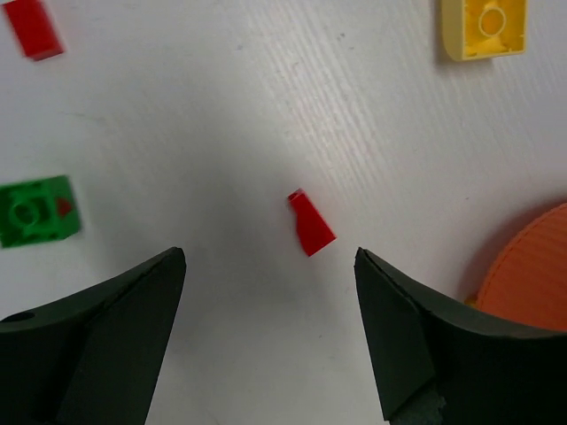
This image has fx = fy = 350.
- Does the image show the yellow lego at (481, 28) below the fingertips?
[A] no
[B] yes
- [A]
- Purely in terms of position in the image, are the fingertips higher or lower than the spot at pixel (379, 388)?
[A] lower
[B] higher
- [B]
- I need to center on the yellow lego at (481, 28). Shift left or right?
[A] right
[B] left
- [A]
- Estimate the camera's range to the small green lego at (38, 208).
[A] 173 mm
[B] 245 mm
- [A]
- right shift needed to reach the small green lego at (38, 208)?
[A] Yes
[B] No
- [B]
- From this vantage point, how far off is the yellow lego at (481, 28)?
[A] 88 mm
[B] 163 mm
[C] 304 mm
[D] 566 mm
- [B]
